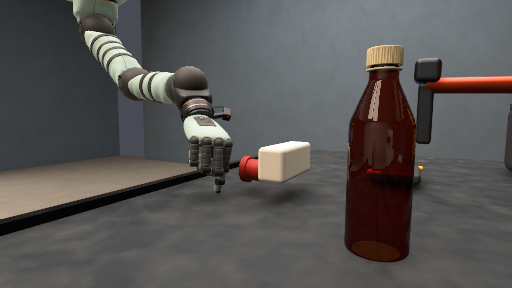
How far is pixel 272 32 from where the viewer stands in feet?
16.793

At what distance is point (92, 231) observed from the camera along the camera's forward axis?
0.392 m

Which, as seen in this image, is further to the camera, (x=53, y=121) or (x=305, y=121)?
(x=53, y=121)

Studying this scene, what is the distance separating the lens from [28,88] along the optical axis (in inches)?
216.27

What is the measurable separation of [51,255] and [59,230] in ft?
0.256

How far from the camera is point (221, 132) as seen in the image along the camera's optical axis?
545mm

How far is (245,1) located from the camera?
5300mm

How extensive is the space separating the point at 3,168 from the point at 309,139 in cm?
520.1

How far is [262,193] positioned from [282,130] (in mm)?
4625

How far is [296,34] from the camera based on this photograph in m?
4.933

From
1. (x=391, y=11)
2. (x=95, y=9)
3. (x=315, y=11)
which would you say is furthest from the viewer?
(x=315, y=11)

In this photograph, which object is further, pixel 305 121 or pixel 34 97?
pixel 34 97

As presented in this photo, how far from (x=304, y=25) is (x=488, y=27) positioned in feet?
7.893

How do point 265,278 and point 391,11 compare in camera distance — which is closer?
point 265,278

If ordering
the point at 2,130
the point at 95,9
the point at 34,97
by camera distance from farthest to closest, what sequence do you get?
the point at 34,97 → the point at 2,130 → the point at 95,9

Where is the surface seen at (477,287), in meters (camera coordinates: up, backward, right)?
(-0.127, -0.272, 0.197)

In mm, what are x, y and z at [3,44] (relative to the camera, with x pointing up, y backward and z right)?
(1666, -5128, -4227)

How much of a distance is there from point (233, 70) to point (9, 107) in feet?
12.772

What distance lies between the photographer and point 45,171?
5.245 metres

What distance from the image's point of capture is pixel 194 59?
5898 millimetres

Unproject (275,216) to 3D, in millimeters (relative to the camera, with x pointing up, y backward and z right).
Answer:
(-108, -456, 29)

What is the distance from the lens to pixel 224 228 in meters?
0.406

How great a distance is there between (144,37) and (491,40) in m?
5.969
